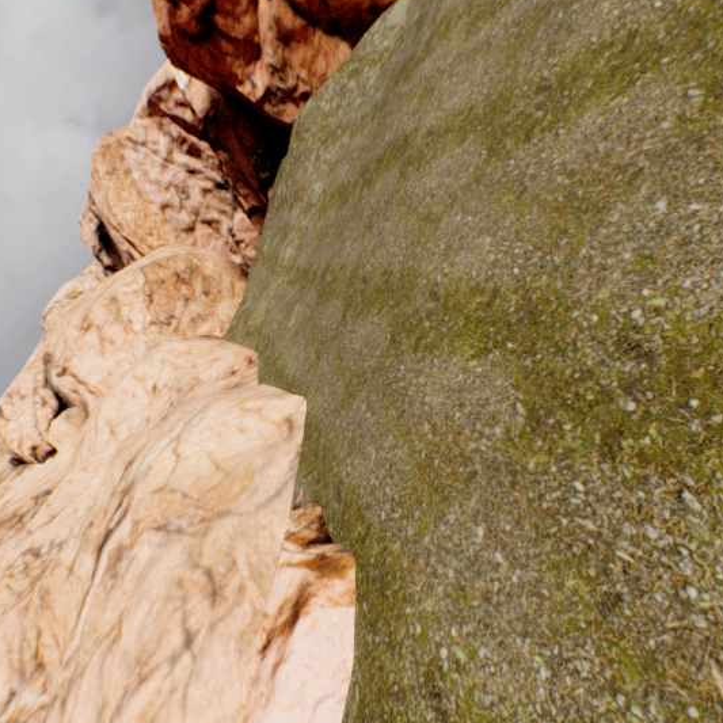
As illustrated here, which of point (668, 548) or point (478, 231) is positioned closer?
point (668, 548)

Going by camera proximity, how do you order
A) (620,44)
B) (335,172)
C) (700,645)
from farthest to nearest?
(335,172) → (620,44) → (700,645)

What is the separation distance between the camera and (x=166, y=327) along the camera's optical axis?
25153 millimetres

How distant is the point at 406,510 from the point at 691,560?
8.53 ft

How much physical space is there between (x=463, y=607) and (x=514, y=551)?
665 mm

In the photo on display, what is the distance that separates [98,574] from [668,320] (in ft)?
34.6

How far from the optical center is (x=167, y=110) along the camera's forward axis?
4647cm

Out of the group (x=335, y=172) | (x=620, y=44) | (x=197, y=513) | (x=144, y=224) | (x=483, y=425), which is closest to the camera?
(x=483, y=425)

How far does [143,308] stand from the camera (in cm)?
2497

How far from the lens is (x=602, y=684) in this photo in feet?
8.81

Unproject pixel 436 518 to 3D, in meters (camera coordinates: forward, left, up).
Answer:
(4.31, -0.71, -1.53)

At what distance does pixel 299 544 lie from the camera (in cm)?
594

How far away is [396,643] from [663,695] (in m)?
2.19

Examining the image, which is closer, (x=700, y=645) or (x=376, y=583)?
(x=700, y=645)

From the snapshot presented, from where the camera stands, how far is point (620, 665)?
2.65 metres

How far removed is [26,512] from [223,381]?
16257 mm

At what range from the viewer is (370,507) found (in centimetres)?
528

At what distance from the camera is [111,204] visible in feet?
196

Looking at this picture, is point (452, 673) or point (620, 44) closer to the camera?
point (452, 673)

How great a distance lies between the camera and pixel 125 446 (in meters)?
12.7

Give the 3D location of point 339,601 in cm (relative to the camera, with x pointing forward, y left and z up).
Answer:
(491, 26, -269)

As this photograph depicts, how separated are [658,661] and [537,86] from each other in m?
6.56

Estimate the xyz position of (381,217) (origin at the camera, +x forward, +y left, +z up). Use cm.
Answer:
(926, -41, 308)
